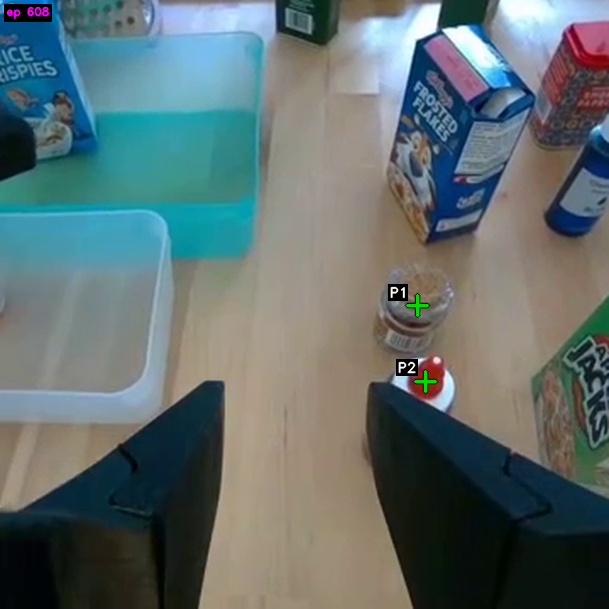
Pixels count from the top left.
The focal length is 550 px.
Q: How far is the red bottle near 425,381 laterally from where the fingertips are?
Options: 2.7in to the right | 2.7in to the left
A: 2.7in to the right
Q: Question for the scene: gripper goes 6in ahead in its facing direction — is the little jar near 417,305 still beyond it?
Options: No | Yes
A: Yes
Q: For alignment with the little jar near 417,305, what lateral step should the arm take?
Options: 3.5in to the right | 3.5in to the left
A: 3.5in to the right
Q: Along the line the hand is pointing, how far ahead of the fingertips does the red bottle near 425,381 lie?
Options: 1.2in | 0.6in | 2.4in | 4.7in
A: 4.7in
